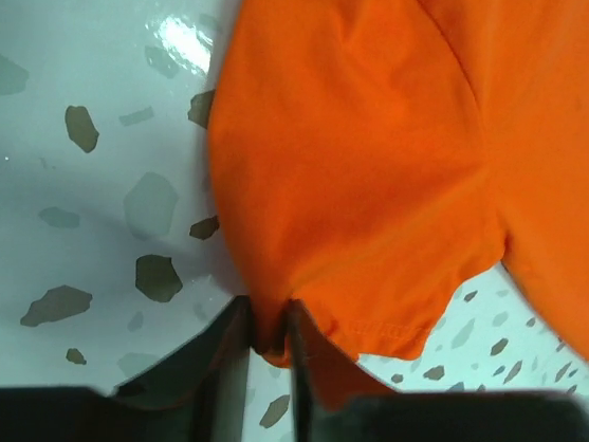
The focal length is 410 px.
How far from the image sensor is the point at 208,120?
0.462 ft

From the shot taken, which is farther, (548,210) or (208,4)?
(548,210)

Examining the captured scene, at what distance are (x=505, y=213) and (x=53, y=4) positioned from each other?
0.707 ft

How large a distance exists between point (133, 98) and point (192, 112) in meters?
0.019

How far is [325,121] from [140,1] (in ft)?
0.239

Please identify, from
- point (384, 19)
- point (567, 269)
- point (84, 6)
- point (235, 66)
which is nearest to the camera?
point (84, 6)

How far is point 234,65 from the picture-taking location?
0.450 feet

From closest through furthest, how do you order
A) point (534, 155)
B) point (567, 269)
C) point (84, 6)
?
point (84, 6) < point (534, 155) < point (567, 269)

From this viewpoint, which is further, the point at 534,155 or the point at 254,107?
the point at 534,155

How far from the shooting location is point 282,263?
0.525 feet

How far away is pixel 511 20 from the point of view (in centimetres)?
18.2

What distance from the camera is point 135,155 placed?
0.440 feet

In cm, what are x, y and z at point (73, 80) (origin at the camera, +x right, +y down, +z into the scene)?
(-6.4, -4.1, 12.0)

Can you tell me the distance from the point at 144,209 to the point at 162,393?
87mm

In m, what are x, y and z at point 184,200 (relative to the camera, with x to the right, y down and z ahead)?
(-0.039, -0.007, 0.146)

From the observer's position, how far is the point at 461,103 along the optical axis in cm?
18.2

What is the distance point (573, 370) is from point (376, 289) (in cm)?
26.0

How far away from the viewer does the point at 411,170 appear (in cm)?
18.3

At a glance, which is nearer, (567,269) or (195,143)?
(195,143)

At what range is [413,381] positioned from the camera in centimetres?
24.4

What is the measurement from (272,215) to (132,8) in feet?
0.261

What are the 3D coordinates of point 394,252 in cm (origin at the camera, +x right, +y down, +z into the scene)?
(4.8, 1.5, 19.7)

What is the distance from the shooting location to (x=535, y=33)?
19.0 centimetres
